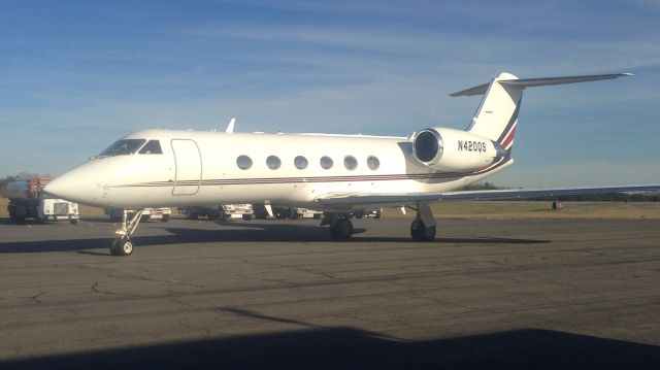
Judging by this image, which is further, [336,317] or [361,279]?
[361,279]

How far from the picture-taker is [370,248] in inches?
760

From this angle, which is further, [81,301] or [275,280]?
[275,280]

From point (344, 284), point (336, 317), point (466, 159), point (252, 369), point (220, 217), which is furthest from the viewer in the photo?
point (220, 217)

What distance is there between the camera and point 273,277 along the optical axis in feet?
43.0

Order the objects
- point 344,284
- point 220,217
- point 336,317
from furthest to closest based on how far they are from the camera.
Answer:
point 220,217 → point 344,284 → point 336,317

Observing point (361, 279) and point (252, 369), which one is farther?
point (361, 279)

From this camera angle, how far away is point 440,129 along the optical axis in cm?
2348

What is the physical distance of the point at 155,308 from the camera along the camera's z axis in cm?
984

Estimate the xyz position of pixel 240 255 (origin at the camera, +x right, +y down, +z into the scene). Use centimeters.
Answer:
(-223, 175, 1759)

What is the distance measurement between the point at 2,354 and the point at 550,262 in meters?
11.7

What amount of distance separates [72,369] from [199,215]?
126 ft

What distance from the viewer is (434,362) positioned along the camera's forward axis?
687cm

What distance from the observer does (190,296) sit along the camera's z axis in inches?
432

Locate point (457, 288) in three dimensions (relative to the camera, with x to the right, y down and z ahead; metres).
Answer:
(2.11, 1.71, 11.69)

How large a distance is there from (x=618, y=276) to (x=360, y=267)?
16.4 ft

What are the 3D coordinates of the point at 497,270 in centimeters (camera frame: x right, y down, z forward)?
(335, 171, 1409)

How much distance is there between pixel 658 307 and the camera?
9859mm

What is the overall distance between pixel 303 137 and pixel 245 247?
4.61m

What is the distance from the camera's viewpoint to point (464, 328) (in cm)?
845

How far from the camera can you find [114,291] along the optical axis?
452 inches

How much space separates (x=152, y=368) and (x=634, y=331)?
550cm

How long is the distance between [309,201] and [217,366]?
15.0 m
